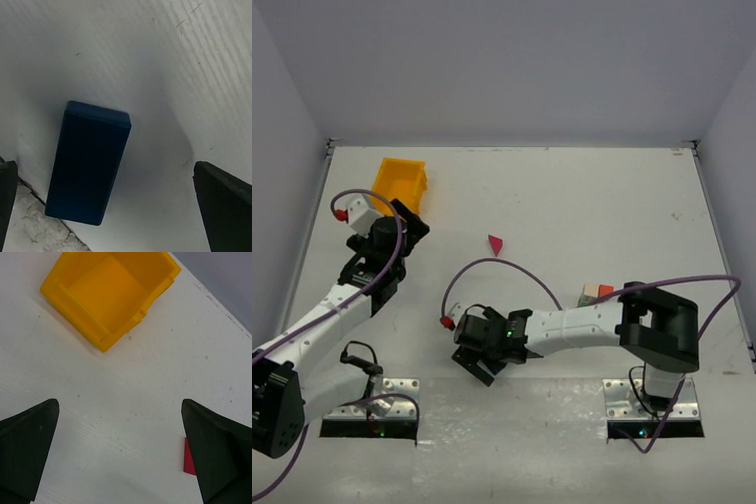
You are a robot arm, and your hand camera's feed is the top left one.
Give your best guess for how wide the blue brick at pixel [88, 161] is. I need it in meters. 0.029 m.
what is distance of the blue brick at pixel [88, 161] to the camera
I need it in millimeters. 136 mm.
